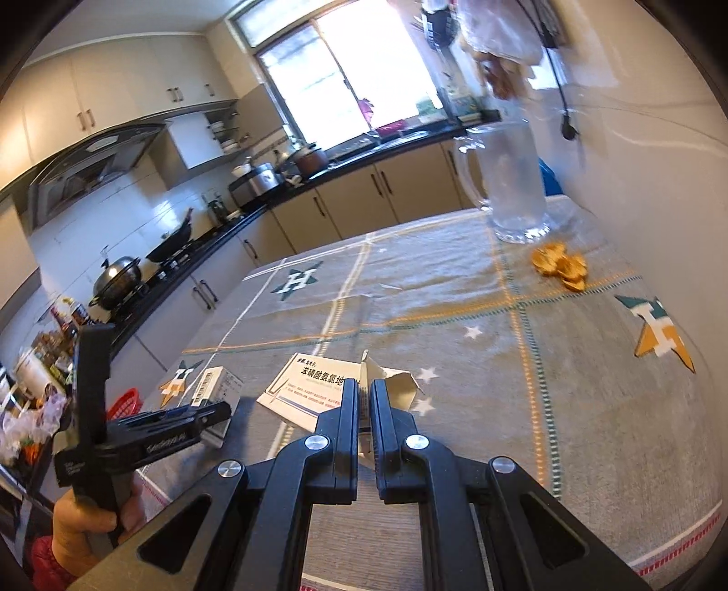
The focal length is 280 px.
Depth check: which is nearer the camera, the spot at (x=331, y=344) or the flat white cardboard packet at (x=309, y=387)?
The flat white cardboard packet at (x=309, y=387).
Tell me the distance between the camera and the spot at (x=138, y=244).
1256 millimeters.
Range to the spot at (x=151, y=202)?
1333 millimeters.
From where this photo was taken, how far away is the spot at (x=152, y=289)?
1044 millimeters.
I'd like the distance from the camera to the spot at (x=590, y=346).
159 millimeters.
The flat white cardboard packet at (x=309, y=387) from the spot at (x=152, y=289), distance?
1314 millimeters.
